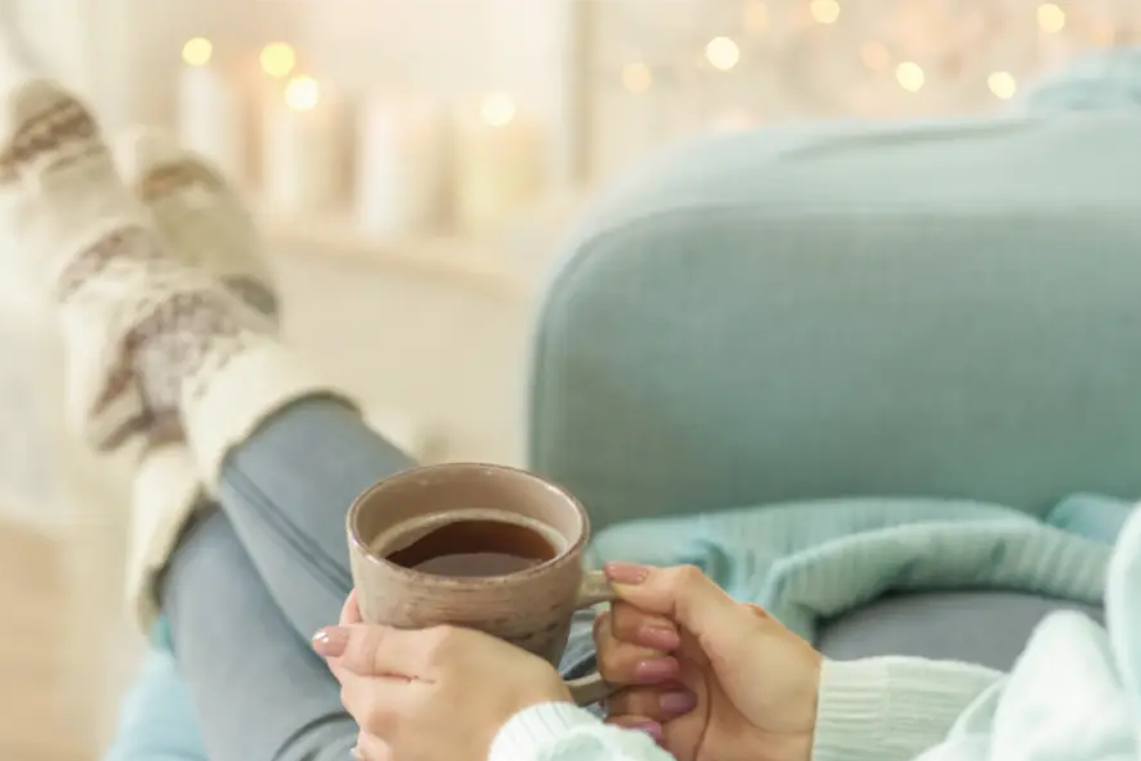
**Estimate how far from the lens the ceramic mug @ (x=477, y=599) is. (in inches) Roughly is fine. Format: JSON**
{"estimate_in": 35}

